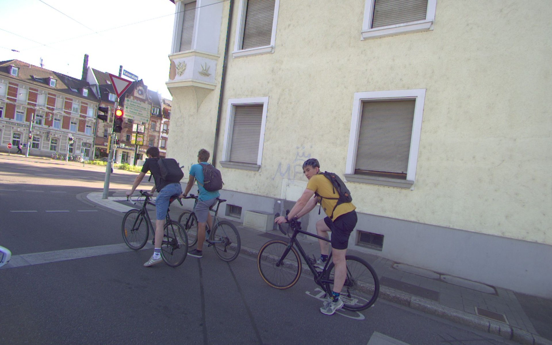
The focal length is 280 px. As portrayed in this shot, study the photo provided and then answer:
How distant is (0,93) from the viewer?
42.9 metres

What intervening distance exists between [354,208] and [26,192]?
10952mm

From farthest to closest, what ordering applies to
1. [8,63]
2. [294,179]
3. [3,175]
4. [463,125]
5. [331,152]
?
1. [8,63]
2. [3,175]
3. [294,179]
4. [331,152]
5. [463,125]

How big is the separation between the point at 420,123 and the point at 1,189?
41.6 ft

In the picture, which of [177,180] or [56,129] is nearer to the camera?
[177,180]

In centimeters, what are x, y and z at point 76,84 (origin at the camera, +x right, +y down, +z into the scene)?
(-3823, -1762, 5398)

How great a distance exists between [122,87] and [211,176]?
751 cm

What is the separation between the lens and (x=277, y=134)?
7892 mm

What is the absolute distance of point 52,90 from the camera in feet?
156

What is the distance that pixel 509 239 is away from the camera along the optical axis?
5181 millimetres

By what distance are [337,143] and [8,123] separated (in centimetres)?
5693

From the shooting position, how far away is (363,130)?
684cm

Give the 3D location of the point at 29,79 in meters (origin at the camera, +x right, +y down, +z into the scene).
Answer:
(-40.31, -15.83, 46.16)

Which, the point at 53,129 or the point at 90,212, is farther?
the point at 53,129

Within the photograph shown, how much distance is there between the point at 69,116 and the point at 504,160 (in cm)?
6221

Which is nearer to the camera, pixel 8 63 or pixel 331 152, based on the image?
pixel 331 152

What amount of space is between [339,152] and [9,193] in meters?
9.98

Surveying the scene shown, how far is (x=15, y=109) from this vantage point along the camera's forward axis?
4445cm

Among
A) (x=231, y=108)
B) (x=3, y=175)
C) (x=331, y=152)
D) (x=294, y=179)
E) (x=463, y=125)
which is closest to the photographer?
(x=463, y=125)

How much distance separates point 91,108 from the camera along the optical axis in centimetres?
5389

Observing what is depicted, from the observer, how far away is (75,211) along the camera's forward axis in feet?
24.9

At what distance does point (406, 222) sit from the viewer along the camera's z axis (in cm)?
604

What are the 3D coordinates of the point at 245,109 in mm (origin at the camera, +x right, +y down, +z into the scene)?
(-998, -2091, 8778)
